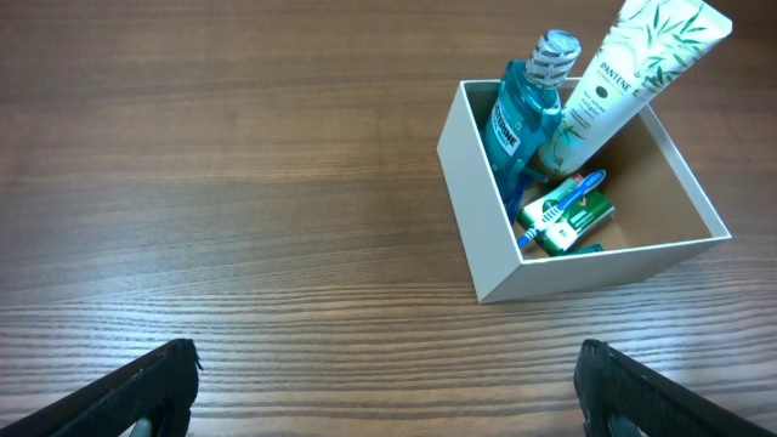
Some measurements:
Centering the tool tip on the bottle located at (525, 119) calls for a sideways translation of 0.113 metres right.
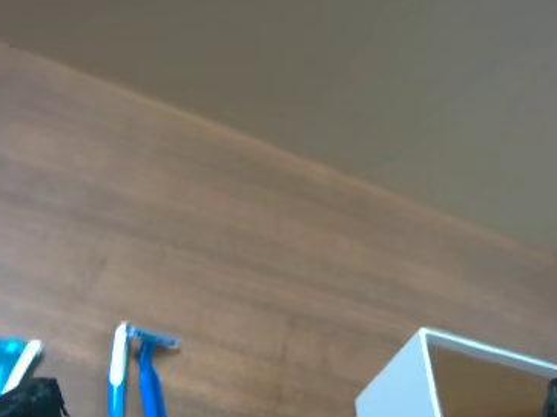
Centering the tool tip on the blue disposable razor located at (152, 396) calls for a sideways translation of 0.101 metres left.
